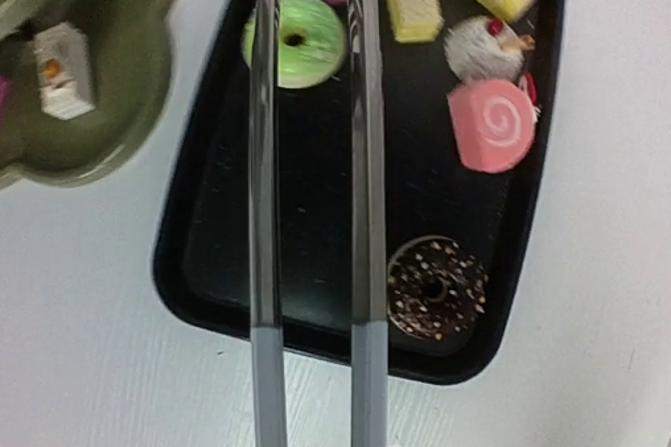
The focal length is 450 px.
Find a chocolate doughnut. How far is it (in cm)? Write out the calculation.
Location: (435, 281)
Endpoints: (437, 236), (437, 340)
Span in pixels = 340 − 236 = 104 px
Physical span ≈ 6.7 cm
Depth = focal length × physical span ÷ span in pixels = 450 × 6.7 ÷ 104 = 29.0 cm
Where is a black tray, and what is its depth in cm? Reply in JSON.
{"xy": [435, 198], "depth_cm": 31.0}
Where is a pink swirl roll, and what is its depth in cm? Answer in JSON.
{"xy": [493, 121], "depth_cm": 27.6}
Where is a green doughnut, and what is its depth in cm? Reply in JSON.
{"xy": [312, 36], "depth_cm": 27.5}
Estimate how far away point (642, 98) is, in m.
0.310
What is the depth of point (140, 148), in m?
0.308
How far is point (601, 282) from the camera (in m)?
0.313
